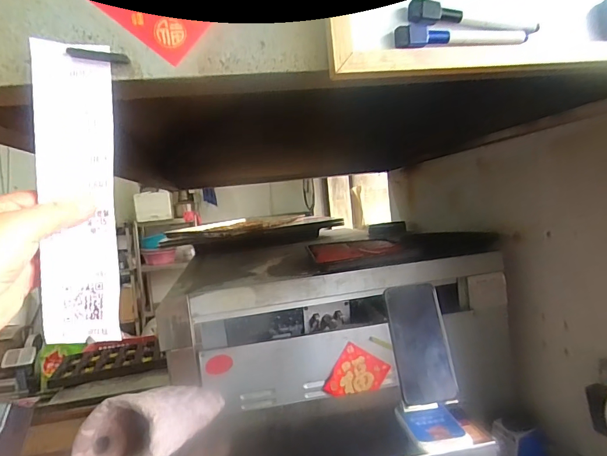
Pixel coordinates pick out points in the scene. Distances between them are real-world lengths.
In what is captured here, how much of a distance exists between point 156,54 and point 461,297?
900mm

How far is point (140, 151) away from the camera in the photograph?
56.87 inches

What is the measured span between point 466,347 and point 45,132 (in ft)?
3.256

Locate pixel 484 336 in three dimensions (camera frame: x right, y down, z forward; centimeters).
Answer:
(43.6, 26.0, 98.4)

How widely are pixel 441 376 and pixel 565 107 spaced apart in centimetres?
61.6

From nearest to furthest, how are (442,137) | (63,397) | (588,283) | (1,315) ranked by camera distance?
(1,315) → (588,283) → (442,137) → (63,397)

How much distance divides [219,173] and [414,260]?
3.364ft

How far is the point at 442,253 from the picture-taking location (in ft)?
3.133

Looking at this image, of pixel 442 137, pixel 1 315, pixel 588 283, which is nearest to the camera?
pixel 1 315

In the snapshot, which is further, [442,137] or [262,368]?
[442,137]

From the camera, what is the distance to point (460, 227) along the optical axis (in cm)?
131.7

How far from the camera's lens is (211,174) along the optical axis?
1706 mm

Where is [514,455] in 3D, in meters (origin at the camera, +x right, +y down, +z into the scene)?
(0.476, 0.514, 0.923)

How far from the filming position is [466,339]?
1008mm

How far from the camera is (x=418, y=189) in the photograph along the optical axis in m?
1.574

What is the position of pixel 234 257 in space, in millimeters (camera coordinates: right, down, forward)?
(-237, 101, 1404)

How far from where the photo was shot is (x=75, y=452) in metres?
0.490

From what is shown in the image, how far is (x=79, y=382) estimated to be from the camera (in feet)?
6.870

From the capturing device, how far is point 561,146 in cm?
87.1

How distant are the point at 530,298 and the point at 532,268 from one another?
0.079 metres

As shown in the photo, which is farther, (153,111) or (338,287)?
(153,111)

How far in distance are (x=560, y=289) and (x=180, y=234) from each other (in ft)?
4.636

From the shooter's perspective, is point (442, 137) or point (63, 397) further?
point (63, 397)
